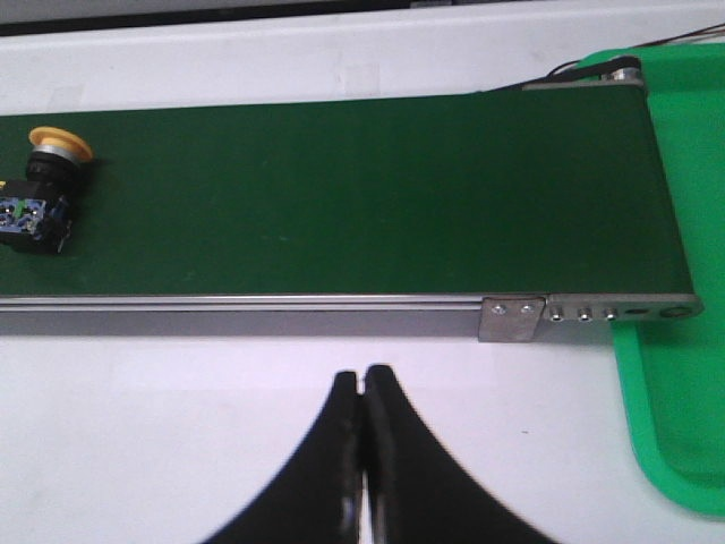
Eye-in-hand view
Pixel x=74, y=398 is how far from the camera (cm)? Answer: 39
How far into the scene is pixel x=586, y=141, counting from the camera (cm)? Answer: 35
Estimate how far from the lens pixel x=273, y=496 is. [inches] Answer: 3
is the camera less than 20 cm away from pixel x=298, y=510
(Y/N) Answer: Y
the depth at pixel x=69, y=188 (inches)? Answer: 15
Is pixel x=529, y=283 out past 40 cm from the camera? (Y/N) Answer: N
